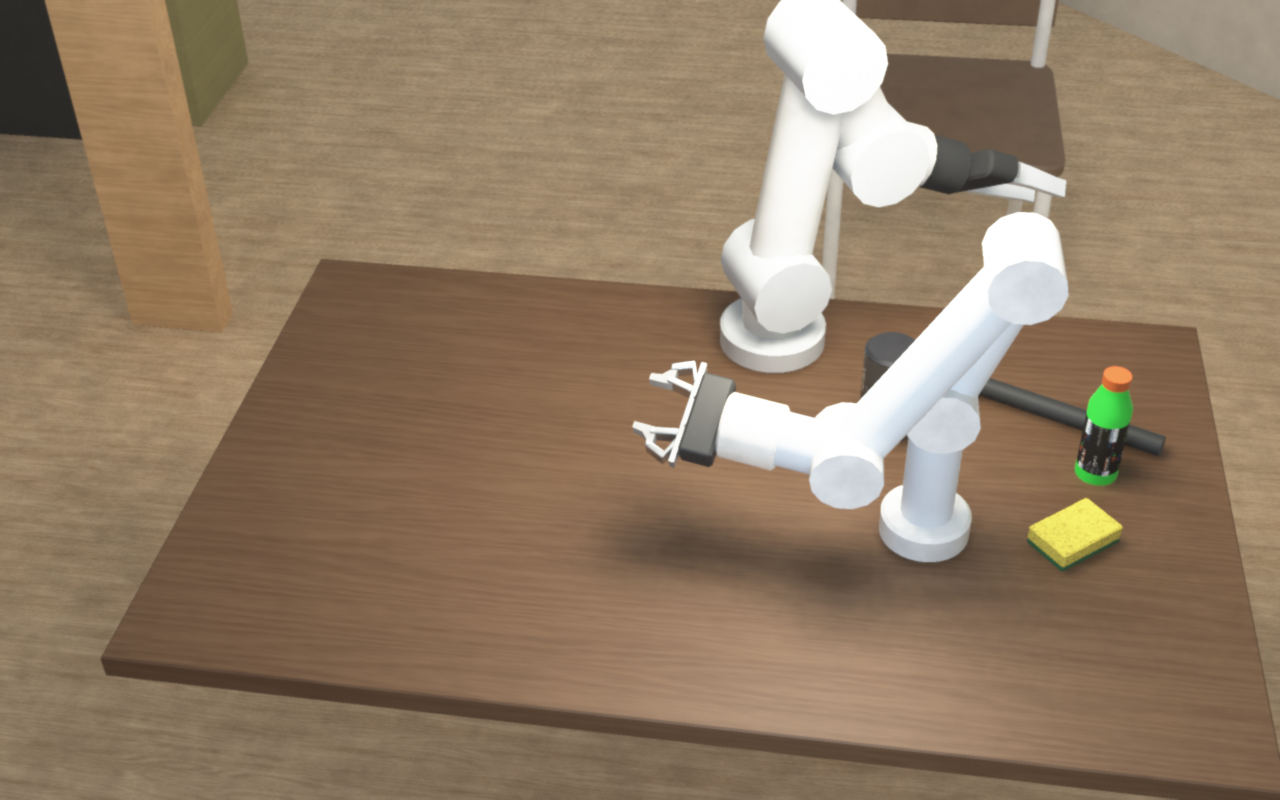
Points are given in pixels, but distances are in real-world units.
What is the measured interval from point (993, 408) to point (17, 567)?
5.697 feet

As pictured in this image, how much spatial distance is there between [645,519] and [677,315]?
0.39 meters

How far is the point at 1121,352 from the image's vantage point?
2.00m

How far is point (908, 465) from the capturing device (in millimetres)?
1674

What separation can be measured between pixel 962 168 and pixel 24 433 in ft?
6.37

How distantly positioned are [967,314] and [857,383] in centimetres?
44.2

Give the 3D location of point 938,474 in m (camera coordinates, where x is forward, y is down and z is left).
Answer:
(1.655, 0.078, -0.313)

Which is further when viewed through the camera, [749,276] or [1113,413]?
[749,276]

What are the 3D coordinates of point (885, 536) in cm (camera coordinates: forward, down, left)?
(172.5, 14.9, -26.9)

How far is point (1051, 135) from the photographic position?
114.84 inches

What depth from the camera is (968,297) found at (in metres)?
1.52

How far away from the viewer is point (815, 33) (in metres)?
1.72

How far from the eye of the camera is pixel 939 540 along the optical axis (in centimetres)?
169.2

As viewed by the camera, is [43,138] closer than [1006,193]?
No

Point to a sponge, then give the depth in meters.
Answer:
(1074, 534), 1.708 meters

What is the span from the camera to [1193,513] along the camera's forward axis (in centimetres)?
176.7

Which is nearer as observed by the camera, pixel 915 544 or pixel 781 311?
pixel 915 544

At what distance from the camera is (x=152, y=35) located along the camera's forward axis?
111.22 inches
